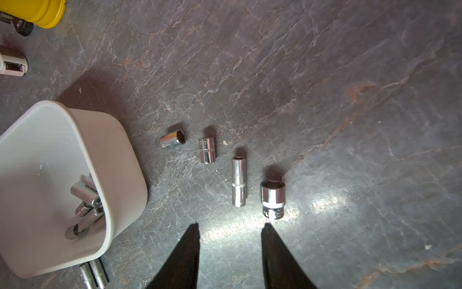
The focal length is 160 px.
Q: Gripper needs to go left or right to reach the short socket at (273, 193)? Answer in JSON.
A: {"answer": "right"}
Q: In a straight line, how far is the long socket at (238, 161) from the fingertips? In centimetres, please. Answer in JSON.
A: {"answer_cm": 7.8}
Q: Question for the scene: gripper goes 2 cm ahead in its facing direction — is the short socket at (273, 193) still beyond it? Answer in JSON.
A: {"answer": true}
